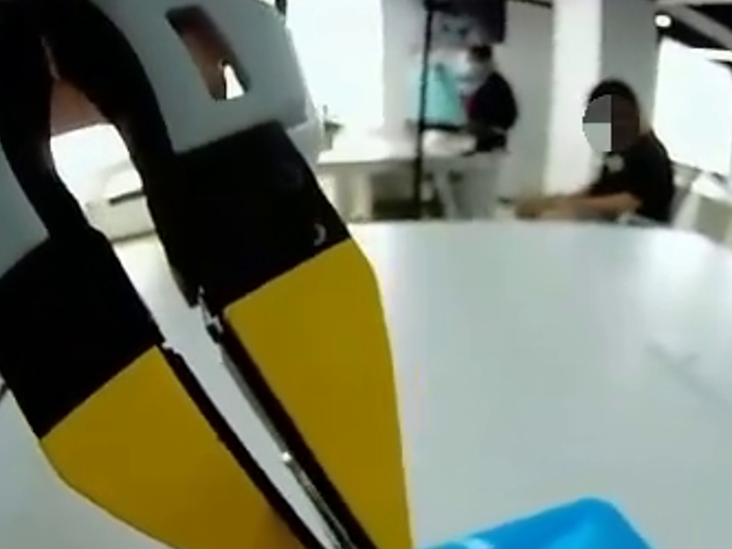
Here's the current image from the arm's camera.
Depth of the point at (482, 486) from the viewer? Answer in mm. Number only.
213
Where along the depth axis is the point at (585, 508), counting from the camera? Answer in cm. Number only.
13.2
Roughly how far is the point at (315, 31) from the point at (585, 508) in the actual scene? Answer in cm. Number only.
364.4
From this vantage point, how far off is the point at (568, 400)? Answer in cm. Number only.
28.3
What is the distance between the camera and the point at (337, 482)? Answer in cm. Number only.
5.8
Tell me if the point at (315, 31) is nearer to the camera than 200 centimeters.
no
